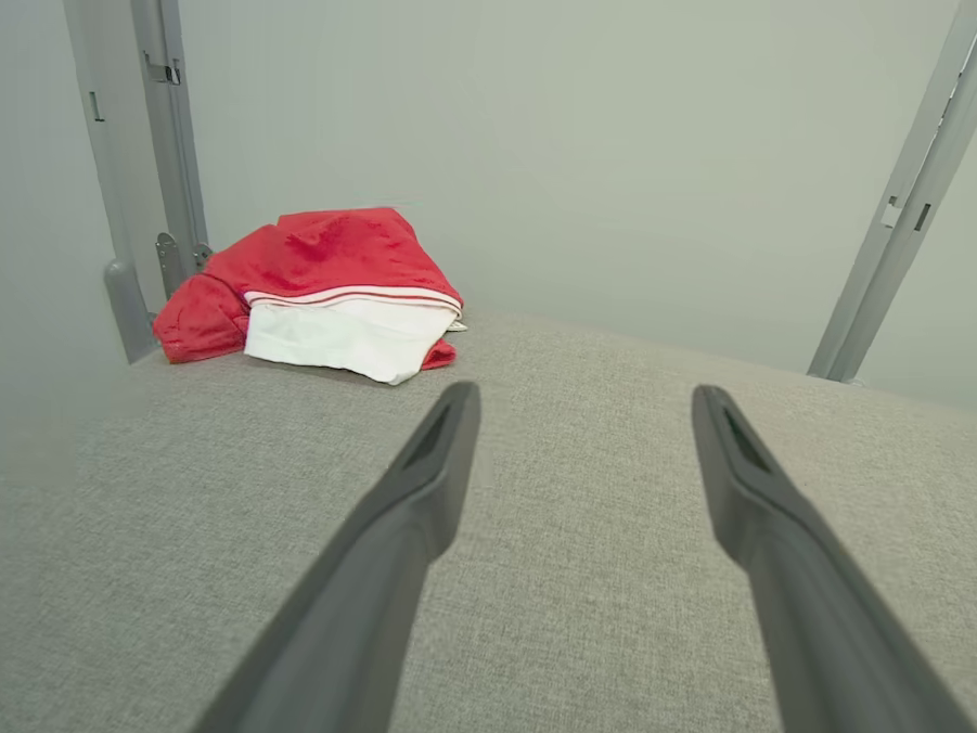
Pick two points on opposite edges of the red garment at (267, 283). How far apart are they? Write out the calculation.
True size ≈ 19.6 cm
Edges: (171, 300), (428, 256)
Size in pixels = √((428 − 171)² + (300 − 256)²) = 261 px
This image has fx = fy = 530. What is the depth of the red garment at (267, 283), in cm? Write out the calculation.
Depth = focal length × true size ÷ size in pixels = 530 × 19.6 ÷ 261 = 39.8 cm
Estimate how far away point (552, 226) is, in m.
0.742
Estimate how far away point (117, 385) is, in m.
0.329
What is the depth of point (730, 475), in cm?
8.3
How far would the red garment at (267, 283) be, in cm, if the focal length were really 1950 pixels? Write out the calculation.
Depth = focal length × true size ÷ size in pixels = 1950 × 19.6 ÷ 261 = 146.4 cm
